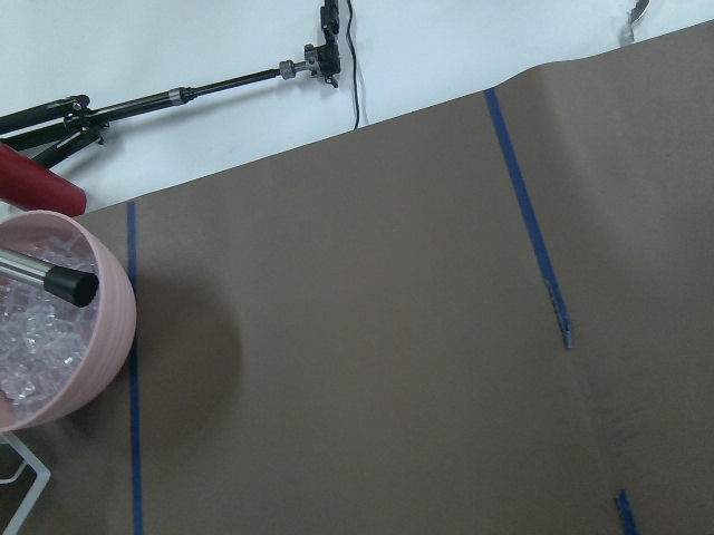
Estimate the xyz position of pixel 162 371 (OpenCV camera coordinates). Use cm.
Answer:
(-18.8, 9.8, 50.1)

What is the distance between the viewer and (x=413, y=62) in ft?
2.412

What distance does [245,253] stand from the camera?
51.7cm

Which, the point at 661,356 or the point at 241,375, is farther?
the point at 241,375

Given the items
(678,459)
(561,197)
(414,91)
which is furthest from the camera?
(414,91)

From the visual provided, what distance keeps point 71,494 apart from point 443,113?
1.670ft

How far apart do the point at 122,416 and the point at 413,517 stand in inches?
11.47

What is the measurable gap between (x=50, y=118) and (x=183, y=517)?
69.7 centimetres

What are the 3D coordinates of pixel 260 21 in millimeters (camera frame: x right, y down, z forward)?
(-157, -403, 839)

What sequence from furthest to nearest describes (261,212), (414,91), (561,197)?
1. (414,91)
2. (261,212)
3. (561,197)

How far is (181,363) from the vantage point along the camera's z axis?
0.498 metres

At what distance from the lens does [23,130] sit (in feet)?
2.855

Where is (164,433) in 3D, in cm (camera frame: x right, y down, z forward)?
(-17.9, 15.1, 48.1)

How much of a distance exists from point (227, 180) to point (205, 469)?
0.289 metres

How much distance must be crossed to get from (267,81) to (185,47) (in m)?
0.185

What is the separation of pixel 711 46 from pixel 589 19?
0.827 feet

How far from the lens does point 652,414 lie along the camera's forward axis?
37.8cm

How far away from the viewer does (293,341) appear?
0.473m

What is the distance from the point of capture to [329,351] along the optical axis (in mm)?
460

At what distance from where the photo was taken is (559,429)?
392 millimetres

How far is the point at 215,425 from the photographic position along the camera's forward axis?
0.469 meters

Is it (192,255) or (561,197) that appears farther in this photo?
(192,255)

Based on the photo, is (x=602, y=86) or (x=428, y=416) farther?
(x=602, y=86)
